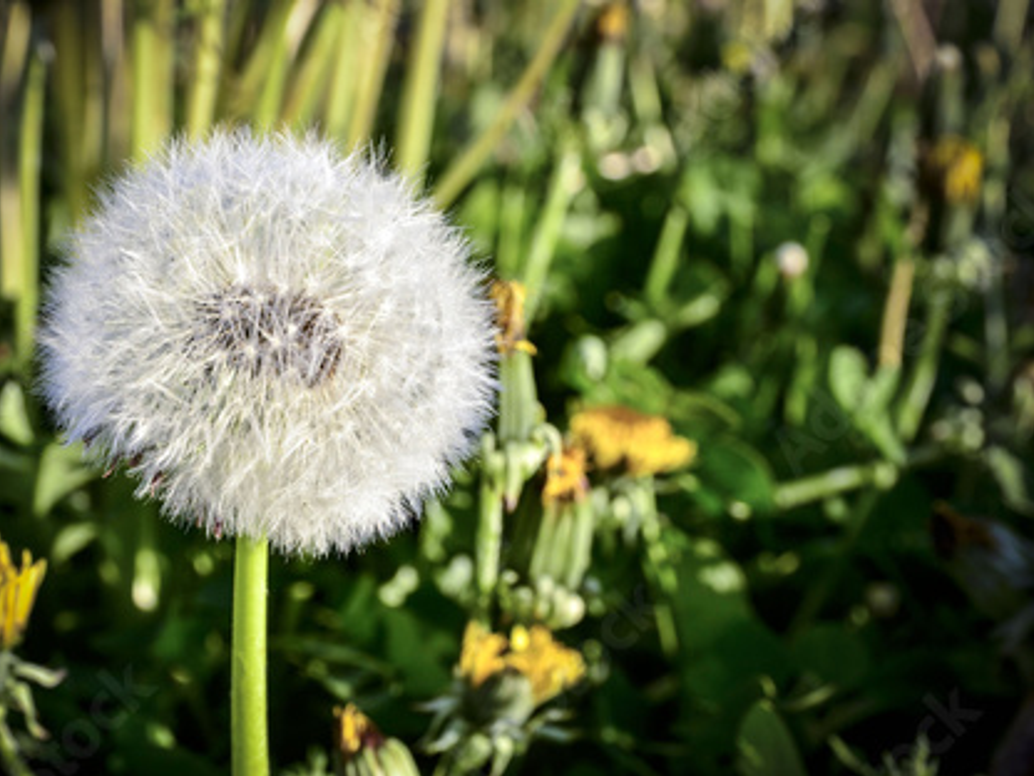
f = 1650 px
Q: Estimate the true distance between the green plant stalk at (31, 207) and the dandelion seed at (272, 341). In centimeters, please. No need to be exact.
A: about 14 centimeters
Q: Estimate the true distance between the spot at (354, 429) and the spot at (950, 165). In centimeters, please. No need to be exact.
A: about 18 centimeters
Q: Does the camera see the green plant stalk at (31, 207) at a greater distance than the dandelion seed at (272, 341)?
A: yes
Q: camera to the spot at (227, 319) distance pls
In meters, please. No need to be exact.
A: about 0.18 meters
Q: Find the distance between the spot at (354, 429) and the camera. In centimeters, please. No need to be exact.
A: about 18 centimeters
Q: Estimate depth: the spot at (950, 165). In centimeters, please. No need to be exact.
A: about 31 centimeters
